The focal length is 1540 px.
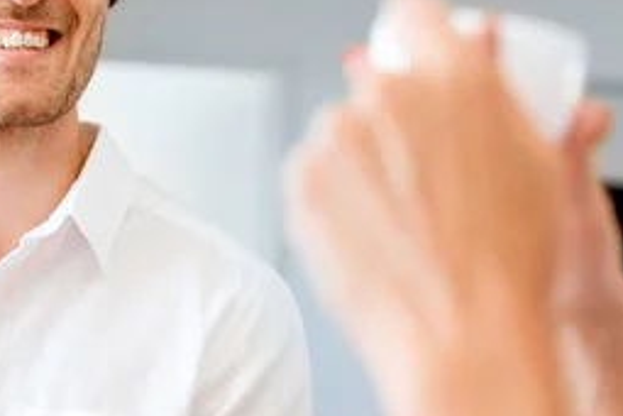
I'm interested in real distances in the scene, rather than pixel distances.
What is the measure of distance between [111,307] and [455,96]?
784 millimetres

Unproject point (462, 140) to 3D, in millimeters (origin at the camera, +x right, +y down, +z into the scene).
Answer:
(56, -25, 576)

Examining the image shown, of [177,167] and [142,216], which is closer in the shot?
[142,216]

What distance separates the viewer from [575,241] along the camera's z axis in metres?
0.83

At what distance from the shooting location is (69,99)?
138 cm

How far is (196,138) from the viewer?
22.9 feet

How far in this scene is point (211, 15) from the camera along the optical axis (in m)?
6.63

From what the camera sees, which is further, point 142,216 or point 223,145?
point 223,145

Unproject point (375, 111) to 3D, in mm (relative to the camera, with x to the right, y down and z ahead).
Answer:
(24, -36, 584)

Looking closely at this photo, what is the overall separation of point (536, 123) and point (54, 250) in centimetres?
74

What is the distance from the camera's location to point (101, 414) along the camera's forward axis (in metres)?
1.26

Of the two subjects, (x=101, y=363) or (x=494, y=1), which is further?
(x=494, y=1)

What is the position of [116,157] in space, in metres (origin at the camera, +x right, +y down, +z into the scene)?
(-0.18, -0.05, 1.40)

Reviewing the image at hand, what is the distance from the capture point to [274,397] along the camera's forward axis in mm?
1328

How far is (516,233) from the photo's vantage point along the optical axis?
0.57 m

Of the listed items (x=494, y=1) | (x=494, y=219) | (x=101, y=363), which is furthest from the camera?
(x=494, y=1)

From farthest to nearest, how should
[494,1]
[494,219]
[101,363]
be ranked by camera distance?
[494,1]
[101,363]
[494,219]

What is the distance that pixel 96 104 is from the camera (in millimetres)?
7083

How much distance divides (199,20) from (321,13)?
526mm

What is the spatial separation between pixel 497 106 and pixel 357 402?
237 inches

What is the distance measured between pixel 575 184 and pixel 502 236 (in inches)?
8.0

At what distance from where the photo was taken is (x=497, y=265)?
22.3 inches

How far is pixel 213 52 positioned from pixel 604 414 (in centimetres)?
584
